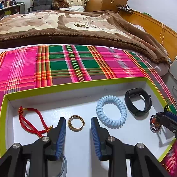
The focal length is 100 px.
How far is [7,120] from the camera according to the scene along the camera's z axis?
90mm

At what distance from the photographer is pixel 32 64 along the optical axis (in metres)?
0.189

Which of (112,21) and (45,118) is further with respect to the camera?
(112,21)

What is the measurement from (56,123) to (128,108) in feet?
0.413

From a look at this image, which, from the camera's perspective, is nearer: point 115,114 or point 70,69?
point 115,114

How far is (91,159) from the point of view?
102 millimetres

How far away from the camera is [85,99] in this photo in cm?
15.8

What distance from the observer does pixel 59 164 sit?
88mm

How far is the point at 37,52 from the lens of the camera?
0.722ft

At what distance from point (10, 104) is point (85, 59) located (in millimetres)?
195

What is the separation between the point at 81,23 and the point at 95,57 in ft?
2.337

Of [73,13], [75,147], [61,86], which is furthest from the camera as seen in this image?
[73,13]

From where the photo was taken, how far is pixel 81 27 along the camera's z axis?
0.671 m

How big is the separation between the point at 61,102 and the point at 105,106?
7.2 cm

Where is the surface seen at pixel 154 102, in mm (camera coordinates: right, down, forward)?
(154, 29, 191)

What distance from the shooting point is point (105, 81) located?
0.526 ft

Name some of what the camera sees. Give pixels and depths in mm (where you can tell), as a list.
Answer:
- brown blanket (63, 31): 373 mm
- pale blue spiral band (111, 110)
- red cord bracelet (31, 122)
- black fitness band (138, 101)
- dark beaded bracelet (154, 122)
- gold ring (76, 123)

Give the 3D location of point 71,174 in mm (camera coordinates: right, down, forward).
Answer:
(-17, 101, 84)
